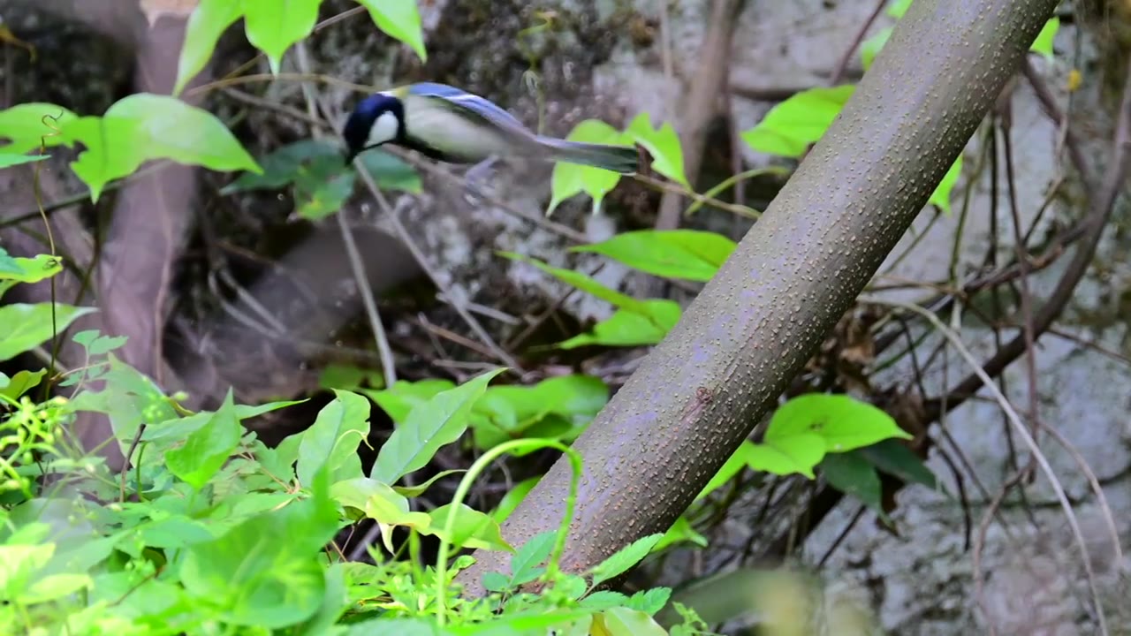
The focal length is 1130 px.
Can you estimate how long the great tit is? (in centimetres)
Roughly 13.3 centimetres.

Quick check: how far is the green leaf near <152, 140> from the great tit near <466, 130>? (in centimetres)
Roughly 14.7 centimetres.

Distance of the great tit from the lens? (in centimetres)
Roughly 51.4 centimetres.

